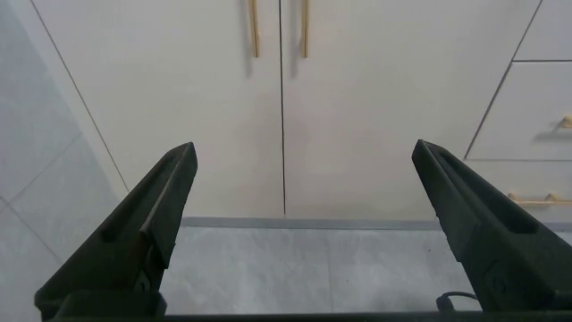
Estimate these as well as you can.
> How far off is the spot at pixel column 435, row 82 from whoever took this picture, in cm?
The camera is 51.5 cm from the spot at pixel column 435, row 82.
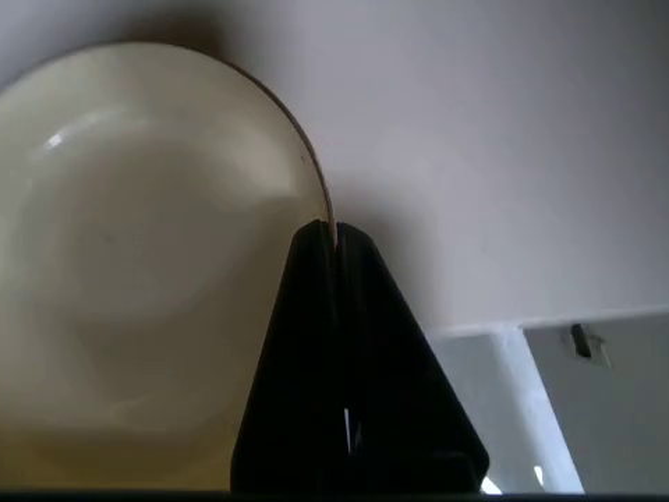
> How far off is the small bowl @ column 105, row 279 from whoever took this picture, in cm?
The camera is 16.3 cm from the small bowl @ column 105, row 279.
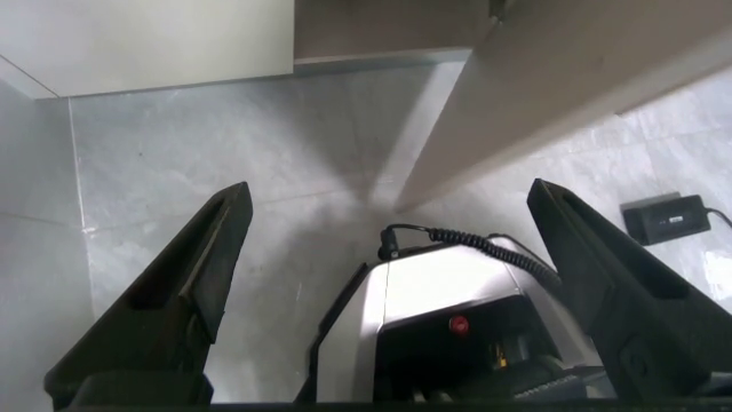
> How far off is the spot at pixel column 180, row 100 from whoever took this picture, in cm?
The camera is 71.6 cm from the spot at pixel column 180, row 100.
